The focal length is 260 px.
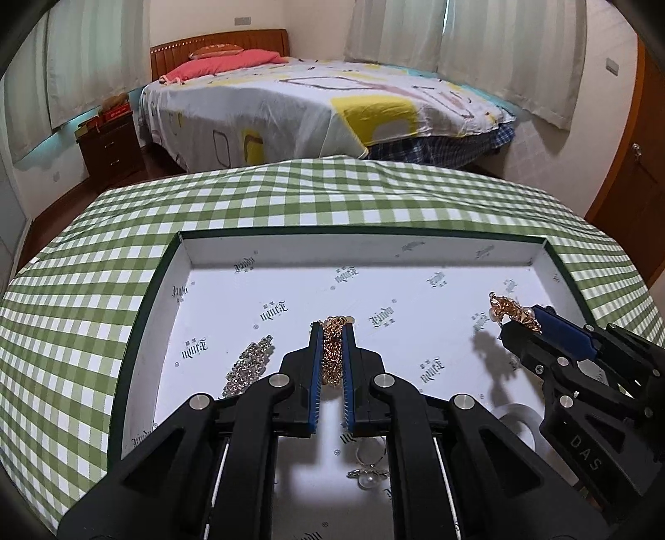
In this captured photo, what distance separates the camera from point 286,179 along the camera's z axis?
28.5 cm

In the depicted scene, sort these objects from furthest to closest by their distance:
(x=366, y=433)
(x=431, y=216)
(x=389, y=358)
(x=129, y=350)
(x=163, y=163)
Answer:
(x=163, y=163)
(x=431, y=216)
(x=389, y=358)
(x=129, y=350)
(x=366, y=433)

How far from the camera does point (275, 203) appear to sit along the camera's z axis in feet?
0.78

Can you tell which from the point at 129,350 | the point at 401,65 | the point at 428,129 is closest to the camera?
the point at 129,350

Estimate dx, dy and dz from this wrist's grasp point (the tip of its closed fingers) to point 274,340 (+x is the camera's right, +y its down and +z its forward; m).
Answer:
(-0.036, 0.010, 0.020)

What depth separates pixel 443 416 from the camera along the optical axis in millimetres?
65

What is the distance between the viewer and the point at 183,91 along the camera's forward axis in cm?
68.6

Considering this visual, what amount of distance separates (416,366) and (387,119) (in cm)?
41.3

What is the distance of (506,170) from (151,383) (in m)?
1.83

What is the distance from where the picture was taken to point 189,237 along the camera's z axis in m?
0.17

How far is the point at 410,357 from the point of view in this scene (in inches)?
5.80

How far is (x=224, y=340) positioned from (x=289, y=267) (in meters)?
0.07

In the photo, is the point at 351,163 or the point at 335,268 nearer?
the point at 335,268

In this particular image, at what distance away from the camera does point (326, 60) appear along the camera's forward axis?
162.8 centimetres

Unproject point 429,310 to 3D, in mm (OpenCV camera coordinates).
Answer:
(68, 30, 171)

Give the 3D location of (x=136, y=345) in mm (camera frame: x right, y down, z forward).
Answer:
(-111, 44, 109)

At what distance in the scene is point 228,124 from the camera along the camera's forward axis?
0.52 metres

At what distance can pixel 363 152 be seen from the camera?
366mm

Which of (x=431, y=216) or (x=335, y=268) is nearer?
(x=335, y=268)

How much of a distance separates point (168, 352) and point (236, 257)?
0.283ft

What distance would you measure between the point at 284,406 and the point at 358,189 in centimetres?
26.6

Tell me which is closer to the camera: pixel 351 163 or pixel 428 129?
pixel 351 163

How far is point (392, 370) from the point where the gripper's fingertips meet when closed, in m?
0.05

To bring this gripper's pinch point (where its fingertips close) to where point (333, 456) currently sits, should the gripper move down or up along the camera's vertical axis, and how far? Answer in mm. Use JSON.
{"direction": "down", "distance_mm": 63}

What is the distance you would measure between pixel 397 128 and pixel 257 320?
1.420 feet

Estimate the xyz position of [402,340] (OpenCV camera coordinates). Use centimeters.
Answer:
(4.4, 4.6, 15.5)

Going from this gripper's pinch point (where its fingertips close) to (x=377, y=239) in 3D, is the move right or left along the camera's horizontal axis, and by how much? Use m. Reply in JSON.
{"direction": "right", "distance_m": 0.032}
